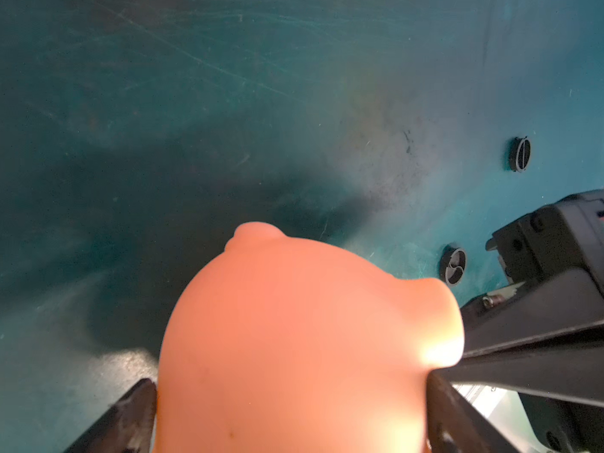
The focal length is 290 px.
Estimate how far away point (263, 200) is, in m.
0.157
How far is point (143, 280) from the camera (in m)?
0.132
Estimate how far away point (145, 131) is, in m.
0.121
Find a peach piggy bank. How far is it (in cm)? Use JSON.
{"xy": [305, 343], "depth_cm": 8.0}
